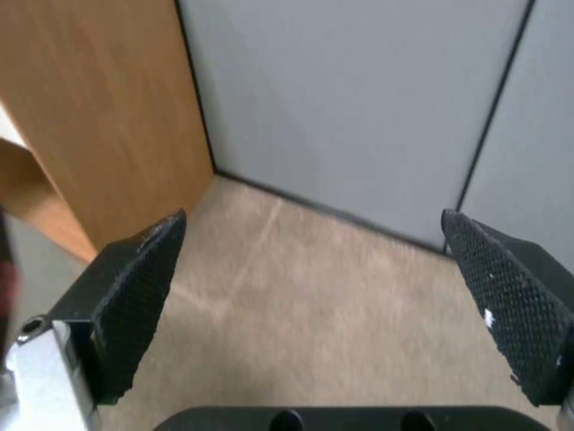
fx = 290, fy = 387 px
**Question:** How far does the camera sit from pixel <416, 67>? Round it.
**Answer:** 37 centimeters

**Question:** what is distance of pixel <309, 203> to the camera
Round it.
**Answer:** 63 centimeters

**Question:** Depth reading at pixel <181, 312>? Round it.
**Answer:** 52 centimeters

